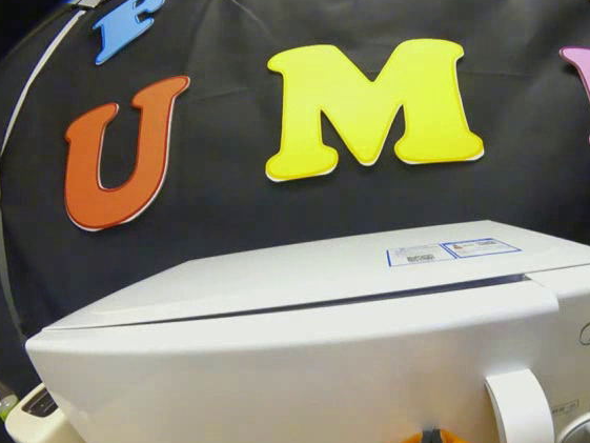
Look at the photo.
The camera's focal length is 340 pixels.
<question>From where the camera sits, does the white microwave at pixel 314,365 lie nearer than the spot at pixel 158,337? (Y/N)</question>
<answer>Y</answer>
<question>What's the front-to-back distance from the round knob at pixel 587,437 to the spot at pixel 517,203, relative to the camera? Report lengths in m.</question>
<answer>0.346</answer>
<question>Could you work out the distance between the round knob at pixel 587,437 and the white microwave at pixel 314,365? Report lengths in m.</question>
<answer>0.150</answer>
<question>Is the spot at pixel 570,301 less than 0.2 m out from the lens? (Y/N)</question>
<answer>Y</answer>
